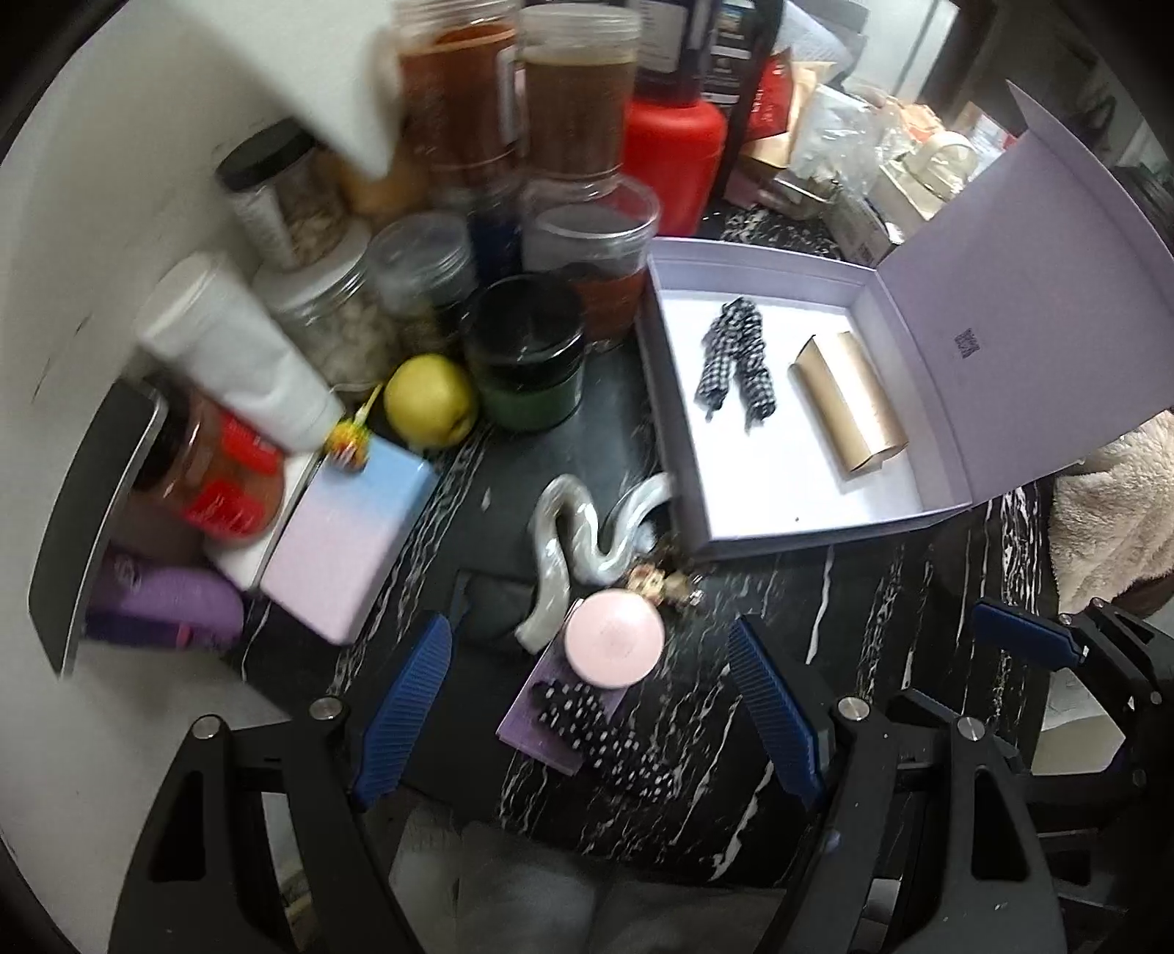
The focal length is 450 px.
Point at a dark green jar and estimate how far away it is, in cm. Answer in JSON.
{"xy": [530, 359], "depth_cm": 21.9}
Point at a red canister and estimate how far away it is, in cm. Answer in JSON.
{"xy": [672, 154], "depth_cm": 21.8}
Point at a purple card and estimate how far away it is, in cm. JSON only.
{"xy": [531, 726], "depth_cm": 21.8}
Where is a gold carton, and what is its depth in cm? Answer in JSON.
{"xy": [852, 404], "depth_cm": 27.1}
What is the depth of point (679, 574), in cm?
24.7
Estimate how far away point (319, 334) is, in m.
0.22
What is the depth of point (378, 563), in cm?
23.0
